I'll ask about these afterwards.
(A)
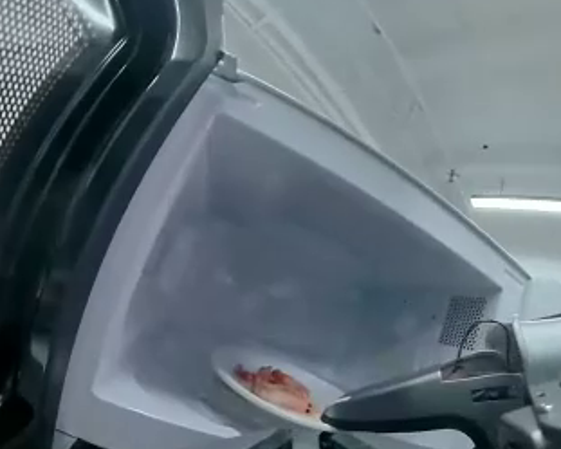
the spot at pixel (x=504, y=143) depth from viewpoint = 2.687 m
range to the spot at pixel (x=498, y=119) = 2.502 m
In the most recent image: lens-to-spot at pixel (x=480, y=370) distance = 0.099 m
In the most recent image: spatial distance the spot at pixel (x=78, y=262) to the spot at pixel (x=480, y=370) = 0.192 m
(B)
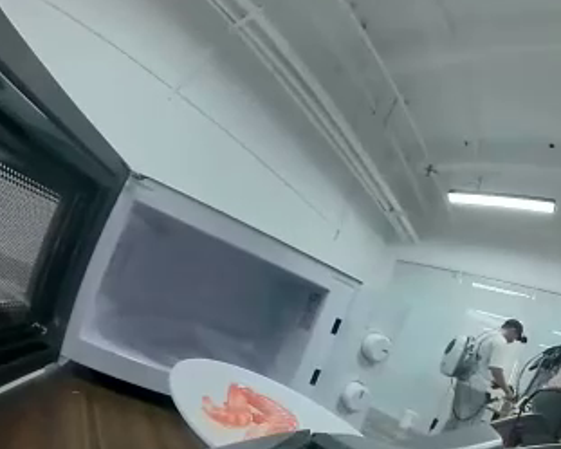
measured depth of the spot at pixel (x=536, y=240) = 2.761 m
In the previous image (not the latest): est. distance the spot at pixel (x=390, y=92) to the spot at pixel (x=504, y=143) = 1.528 m
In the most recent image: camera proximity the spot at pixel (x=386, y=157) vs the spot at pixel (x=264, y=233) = the spot at pixel (x=264, y=233)
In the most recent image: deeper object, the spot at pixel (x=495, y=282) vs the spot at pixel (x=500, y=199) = the spot at pixel (x=495, y=282)
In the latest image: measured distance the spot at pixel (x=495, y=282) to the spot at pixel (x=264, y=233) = 3.879 m
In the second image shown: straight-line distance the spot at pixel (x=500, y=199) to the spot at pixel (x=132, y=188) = 3.231 m
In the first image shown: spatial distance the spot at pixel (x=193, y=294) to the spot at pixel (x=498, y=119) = 3.552 m
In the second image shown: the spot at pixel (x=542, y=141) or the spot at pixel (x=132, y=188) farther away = the spot at pixel (x=542, y=141)
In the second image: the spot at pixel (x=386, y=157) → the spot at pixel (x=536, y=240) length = 2.353 m
